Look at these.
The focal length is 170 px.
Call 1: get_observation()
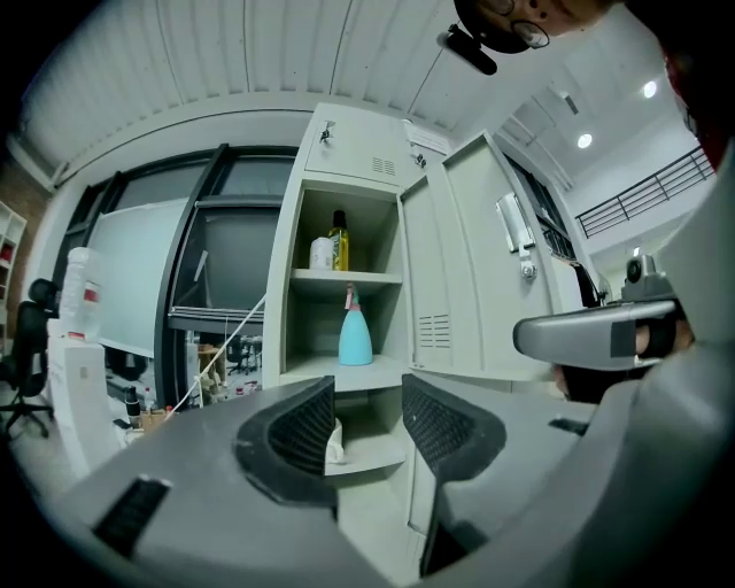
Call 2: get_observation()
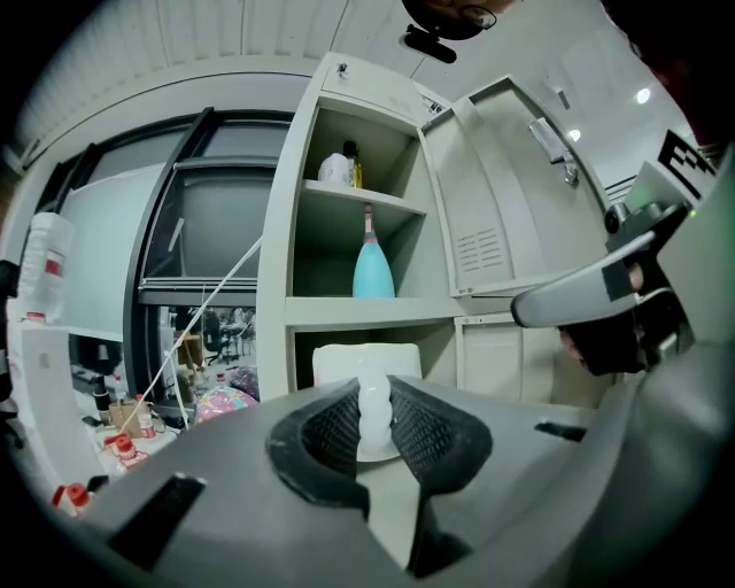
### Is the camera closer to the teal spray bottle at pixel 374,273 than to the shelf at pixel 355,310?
No

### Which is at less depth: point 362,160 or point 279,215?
point 279,215

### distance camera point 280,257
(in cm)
17.6

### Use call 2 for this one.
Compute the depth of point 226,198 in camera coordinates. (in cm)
86.5

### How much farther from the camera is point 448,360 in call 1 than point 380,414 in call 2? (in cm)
16.8

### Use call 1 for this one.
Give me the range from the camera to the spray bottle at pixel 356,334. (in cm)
40.8

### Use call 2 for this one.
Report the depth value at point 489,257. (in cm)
23.3

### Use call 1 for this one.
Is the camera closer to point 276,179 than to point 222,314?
No

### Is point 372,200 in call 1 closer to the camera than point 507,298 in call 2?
No

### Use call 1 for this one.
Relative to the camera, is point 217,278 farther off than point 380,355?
Yes

